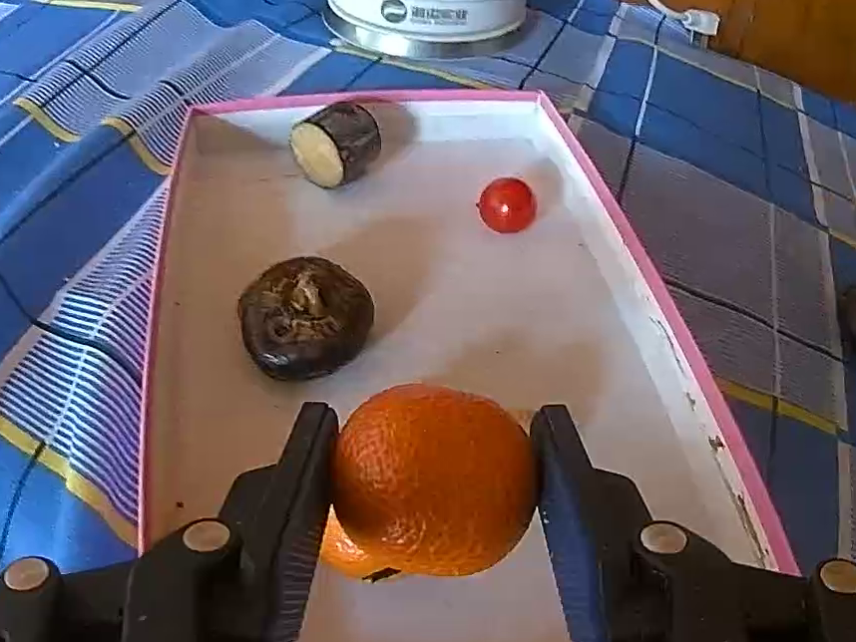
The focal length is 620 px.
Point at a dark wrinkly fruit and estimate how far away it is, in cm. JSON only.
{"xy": [304, 319], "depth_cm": 20.6}
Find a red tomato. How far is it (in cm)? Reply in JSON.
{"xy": [507, 204], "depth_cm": 26.7}
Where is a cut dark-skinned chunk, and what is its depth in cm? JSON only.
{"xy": [337, 145], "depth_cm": 26.8}
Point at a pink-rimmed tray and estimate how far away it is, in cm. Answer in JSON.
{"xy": [658, 303], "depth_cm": 22.6}
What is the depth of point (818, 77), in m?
0.481
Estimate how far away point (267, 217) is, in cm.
27.1
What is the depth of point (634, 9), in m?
0.513
